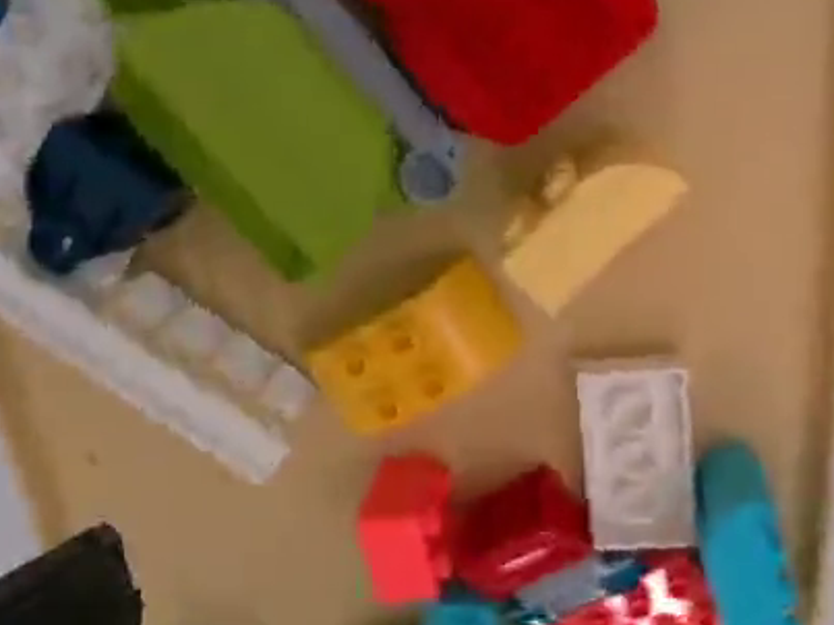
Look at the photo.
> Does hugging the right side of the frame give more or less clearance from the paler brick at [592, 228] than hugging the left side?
less
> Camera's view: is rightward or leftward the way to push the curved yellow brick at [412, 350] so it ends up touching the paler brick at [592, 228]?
rightward
